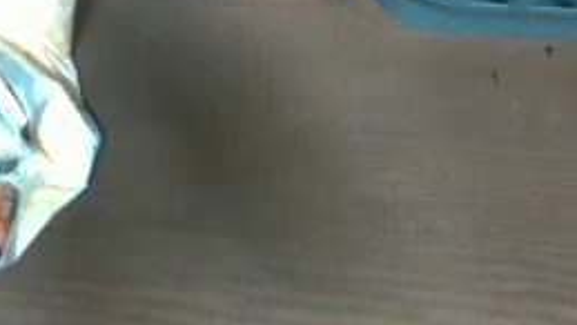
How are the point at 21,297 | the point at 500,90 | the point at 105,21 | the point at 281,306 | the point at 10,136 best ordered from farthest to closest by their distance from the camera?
1. the point at 500,90
2. the point at 105,21
3. the point at 281,306
4. the point at 21,297
5. the point at 10,136

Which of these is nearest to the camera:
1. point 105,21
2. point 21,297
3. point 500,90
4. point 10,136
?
point 10,136

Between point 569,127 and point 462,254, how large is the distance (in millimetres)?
97

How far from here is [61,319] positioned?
308 millimetres

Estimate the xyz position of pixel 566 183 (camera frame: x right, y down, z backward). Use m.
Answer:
(0.142, 0.012, -0.390)

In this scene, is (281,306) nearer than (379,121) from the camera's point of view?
Yes

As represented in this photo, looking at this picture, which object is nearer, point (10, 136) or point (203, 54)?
point (10, 136)

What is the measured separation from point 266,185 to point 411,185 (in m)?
0.073

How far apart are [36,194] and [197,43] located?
0.117m

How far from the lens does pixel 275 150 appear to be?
36.0cm

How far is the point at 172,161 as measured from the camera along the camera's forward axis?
34.6 centimetres

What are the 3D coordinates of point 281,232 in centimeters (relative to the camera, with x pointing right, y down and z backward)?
(-0.4, 3.4, -34.6)

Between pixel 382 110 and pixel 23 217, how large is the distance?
0.186m

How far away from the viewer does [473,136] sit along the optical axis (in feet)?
1.271

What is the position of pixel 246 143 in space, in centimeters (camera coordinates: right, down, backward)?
(-2.2, -0.9, -35.8)

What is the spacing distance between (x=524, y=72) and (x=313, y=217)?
0.147 m

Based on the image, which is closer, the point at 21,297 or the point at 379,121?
the point at 21,297

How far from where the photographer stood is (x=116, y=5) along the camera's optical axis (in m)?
0.370

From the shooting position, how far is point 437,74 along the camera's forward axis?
39.6 cm

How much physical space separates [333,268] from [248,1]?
5.78 inches

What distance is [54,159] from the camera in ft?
1.003

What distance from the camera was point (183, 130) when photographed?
35.3 cm

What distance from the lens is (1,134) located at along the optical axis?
28.2 cm
